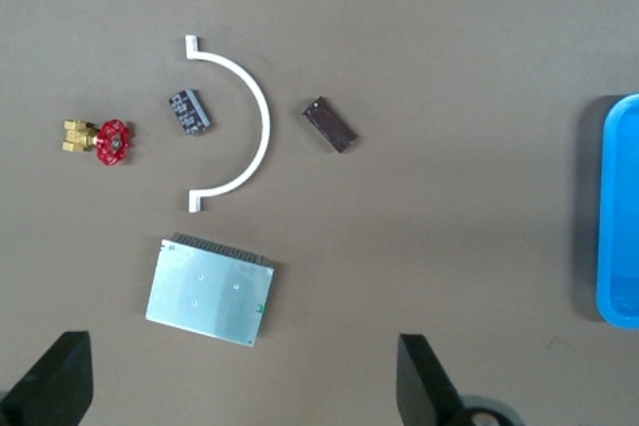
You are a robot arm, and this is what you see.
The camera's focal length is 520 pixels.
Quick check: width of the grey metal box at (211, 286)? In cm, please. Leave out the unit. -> 12.9
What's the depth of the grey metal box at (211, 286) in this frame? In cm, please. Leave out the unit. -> 58.7
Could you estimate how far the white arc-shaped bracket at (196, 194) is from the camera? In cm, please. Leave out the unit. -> 58.8
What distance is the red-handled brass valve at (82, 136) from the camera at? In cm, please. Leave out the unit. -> 58.7
